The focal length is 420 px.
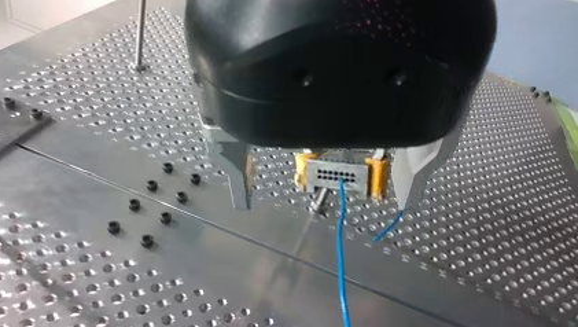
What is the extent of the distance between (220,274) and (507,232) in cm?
35.5

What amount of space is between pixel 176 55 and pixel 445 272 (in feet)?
1.484

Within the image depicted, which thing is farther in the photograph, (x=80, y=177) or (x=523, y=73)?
(x=523, y=73)

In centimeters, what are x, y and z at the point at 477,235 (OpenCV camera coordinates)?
(21.8, 8.4, 48.1)

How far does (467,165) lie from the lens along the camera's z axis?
1.946ft

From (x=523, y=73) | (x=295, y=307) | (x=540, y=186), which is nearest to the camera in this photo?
(x=295, y=307)

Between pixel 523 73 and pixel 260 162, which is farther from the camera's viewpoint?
pixel 523 73

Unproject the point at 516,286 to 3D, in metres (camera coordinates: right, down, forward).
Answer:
(0.240, 0.130, 0.435)

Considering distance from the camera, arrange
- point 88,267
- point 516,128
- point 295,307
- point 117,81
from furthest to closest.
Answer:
point 516,128 → point 117,81 → point 295,307 → point 88,267

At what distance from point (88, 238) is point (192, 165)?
0.131 metres

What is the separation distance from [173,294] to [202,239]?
5.9cm

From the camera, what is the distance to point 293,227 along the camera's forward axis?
1.351ft

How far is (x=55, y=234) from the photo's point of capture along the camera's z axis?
334 millimetres

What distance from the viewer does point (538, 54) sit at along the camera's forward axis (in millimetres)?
979

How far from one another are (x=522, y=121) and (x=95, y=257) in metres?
0.739

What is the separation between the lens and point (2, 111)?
41.5cm

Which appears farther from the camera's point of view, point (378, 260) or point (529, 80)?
point (529, 80)

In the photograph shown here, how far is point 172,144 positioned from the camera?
0.453m

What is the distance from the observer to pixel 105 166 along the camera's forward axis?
403 millimetres

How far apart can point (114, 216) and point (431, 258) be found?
31.4 centimetres

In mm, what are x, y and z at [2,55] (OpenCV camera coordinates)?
(-330, -124, 487)

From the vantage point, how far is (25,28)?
1755 mm

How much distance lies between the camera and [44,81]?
1.554 ft
